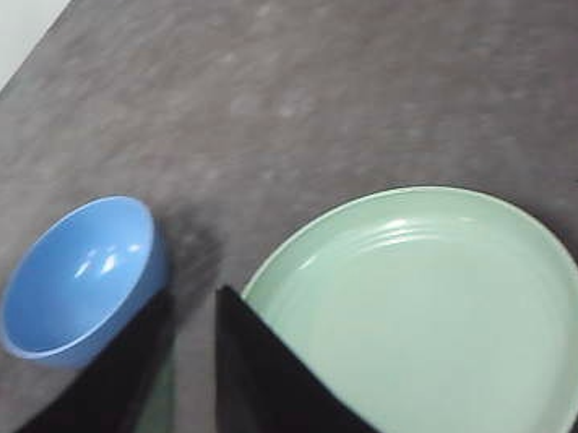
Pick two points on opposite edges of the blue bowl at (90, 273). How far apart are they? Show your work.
Real size ≈ 13.2 cm
Opposite edges: (12, 352), (150, 214)
Apparent size = sqrt((150 - 12)^2 + (352 - 214)^2) = 195 px
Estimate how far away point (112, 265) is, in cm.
57.0
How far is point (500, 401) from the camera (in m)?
0.345
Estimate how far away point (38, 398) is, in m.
0.530
